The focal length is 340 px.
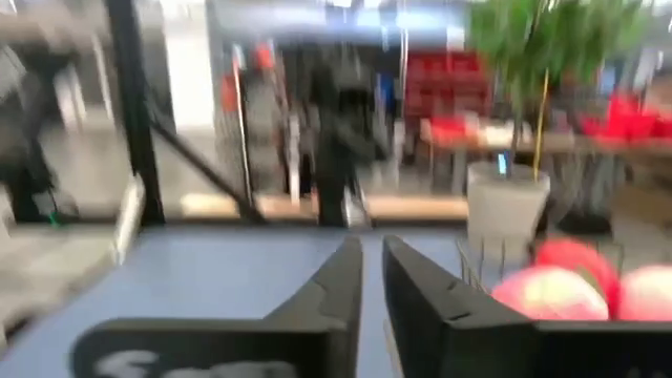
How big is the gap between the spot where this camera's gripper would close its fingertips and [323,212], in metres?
0.57

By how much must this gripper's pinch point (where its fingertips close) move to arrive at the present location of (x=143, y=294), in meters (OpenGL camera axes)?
(-0.282, -0.126, -0.362)

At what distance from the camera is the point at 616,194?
9.750 ft

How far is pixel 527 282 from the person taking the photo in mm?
256

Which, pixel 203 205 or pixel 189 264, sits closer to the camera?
pixel 189 264

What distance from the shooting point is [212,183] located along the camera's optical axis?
0.65 m

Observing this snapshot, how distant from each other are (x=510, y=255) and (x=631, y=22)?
0.37 m

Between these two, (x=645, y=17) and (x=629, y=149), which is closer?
(x=645, y=17)

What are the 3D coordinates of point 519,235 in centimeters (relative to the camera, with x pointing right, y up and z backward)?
(29.7, -7.3, -55.0)

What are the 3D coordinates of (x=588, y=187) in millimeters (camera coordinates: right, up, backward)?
(2093, 28, -2801)

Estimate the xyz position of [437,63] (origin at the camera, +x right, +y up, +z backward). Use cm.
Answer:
(120.0, 152.7, -405.6)

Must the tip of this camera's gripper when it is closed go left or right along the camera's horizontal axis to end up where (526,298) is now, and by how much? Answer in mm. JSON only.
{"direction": "right", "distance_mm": 128}

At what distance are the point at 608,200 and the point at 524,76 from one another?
130.56 inches

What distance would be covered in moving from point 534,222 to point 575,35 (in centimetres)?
27.8

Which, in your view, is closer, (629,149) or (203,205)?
(203,205)

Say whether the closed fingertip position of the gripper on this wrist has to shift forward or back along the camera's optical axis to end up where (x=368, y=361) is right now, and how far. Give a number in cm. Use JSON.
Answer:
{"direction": "forward", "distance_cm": 25.4}

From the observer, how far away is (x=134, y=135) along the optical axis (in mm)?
609

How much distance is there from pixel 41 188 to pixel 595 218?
10.045ft

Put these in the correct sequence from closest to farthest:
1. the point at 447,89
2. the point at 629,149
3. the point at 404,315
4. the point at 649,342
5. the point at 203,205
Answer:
the point at 649,342, the point at 404,315, the point at 203,205, the point at 629,149, the point at 447,89

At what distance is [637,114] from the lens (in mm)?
2272

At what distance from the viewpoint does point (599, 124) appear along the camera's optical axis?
2.35m

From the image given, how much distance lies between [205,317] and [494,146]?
2.32m

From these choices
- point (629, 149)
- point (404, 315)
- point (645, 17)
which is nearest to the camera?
point (404, 315)

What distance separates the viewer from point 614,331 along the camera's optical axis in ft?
0.11

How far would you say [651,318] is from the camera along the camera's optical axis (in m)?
0.27

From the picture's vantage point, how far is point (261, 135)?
2677 millimetres

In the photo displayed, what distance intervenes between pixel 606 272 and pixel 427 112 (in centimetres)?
408.7
